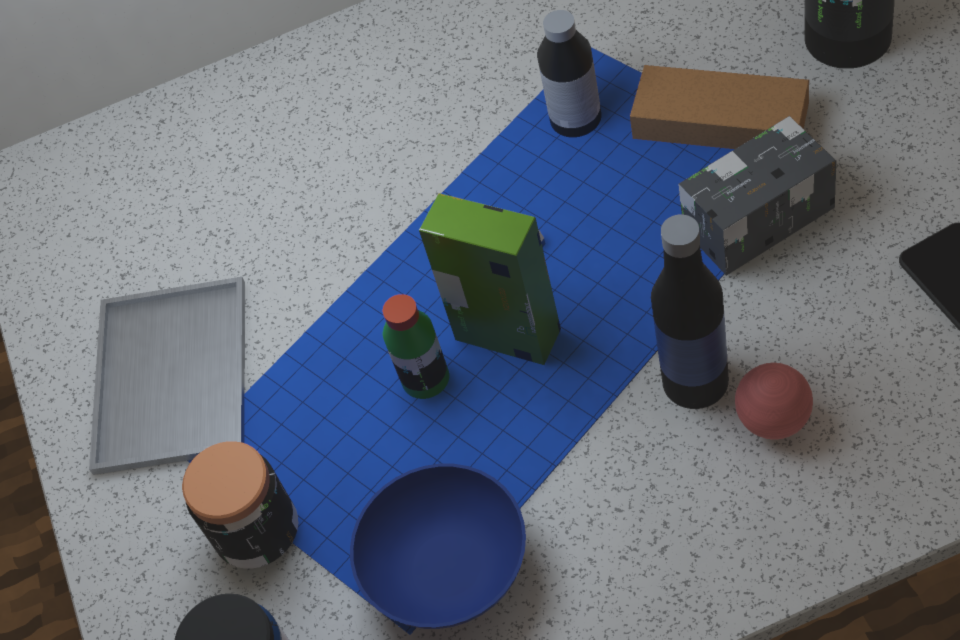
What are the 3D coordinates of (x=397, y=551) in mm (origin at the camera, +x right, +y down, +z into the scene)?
(-72, 202, 1380)

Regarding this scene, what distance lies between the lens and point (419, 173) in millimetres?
1624

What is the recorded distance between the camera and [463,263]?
4.500ft

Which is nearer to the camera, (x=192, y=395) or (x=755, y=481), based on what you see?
(x=755, y=481)

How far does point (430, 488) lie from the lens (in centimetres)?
138.7

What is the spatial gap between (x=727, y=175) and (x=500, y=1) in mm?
407

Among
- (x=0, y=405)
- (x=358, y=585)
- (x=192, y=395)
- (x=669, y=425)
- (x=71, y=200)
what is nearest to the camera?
(x=358, y=585)

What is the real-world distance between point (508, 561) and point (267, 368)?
329 millimetres

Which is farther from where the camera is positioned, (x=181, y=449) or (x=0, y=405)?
(x=0, y=405)

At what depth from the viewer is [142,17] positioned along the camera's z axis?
1.68 meters

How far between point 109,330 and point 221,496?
316mm

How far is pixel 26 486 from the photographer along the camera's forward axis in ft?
8.54

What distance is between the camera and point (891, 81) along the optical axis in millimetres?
1588

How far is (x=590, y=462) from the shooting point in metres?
1.41

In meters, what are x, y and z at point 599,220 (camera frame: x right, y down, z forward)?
(0.117, -0.097, 1.550)

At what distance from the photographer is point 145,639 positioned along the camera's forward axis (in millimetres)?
1386

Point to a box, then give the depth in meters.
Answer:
(759, 194), 1.445 meters

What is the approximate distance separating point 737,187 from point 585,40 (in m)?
0.22
